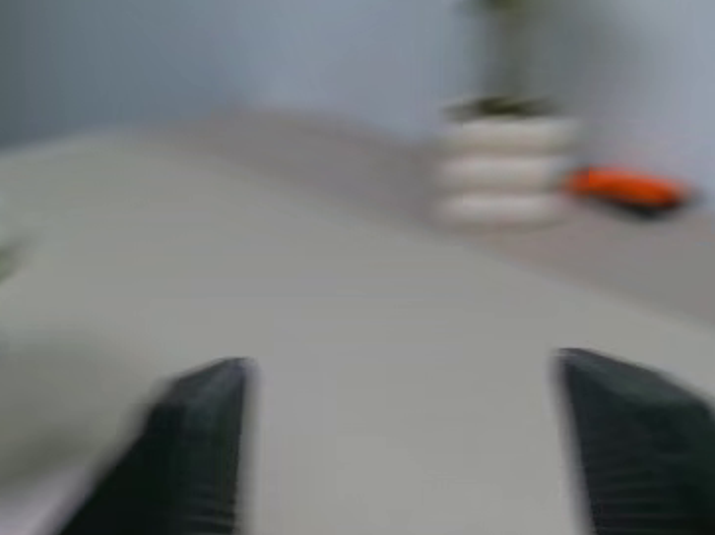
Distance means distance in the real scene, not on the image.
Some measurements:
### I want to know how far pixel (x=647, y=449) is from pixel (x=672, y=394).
Just about 10 millimetres.

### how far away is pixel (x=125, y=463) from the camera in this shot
Depth: 71 millimetres.

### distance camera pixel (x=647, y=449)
The camera is 75 millimetres from pixel (x=647, y=449).

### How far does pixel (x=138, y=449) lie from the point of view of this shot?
Estimated at 73 millimetres.

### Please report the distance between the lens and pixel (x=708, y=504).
About 67 millimetres.

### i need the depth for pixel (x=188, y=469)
It's about 70 millimetres away.

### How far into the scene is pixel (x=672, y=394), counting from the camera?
82 millimetres, roughly.

